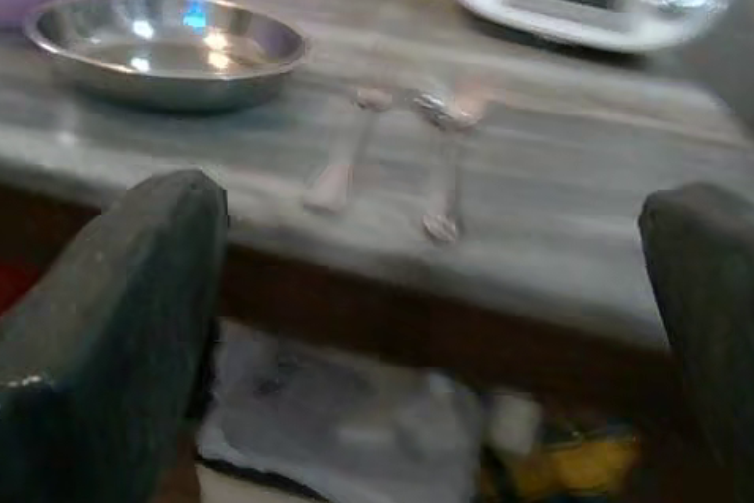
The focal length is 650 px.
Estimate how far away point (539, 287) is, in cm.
27.4
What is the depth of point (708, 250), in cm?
8.0
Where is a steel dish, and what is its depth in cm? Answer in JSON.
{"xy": [166, 48], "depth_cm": 41.9}
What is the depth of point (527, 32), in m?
0.68
